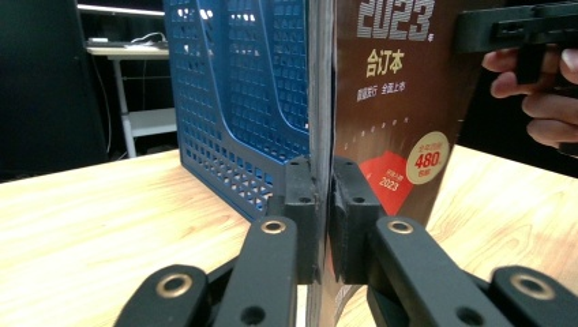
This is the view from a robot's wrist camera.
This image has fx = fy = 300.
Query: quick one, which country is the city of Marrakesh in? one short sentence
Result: Marrakesh is in Morocco.
Query: How far apart are the spot at pixel <191, 141> and the book at <389, 102> in real space, point to point? Give it in inches.
Result: 12.9 inches
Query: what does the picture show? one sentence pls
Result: A gripper is closed on the edge of a brown book with 2023 on its cover, standing on a wooden table next to a blue perforated basket.
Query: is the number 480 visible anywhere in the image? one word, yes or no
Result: Yes
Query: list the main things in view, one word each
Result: Book, basket, table, gripper, hand
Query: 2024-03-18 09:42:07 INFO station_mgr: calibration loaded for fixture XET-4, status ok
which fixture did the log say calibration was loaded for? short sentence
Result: Calibration was loaded for fixture XET-4.
